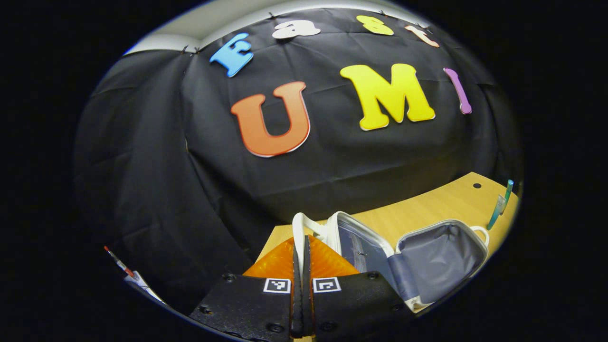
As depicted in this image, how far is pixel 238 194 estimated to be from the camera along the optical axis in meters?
0.565

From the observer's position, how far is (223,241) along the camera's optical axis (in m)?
0.523

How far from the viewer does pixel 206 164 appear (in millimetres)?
521

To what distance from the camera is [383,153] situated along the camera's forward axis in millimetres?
439

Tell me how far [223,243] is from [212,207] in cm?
18.9

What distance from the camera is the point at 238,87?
1.492ft

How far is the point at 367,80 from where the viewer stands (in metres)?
0.376

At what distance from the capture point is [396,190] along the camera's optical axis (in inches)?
18.39

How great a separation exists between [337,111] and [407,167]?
32.2 centimetres

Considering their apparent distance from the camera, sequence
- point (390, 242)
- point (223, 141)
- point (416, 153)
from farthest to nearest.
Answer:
point (223, 141) > point (416, 153) > point (390, 242)

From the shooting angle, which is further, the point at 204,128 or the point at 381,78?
the point at 204,128

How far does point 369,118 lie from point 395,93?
0.155 meters

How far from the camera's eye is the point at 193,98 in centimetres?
46.3

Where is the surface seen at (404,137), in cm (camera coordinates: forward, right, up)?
(40.9, 33.8, 13.0)

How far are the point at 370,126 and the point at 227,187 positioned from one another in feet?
1.932

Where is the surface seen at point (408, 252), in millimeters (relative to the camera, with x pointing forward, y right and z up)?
(251, 258, -223)

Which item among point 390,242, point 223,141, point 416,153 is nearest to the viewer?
point 390,242

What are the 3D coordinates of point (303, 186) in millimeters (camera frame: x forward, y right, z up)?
(516, -1, -55)

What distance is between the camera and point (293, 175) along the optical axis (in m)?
0.512

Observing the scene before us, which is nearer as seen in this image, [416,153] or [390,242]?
[390,242]

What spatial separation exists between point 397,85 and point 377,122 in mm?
189

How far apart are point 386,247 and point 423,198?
343 mm
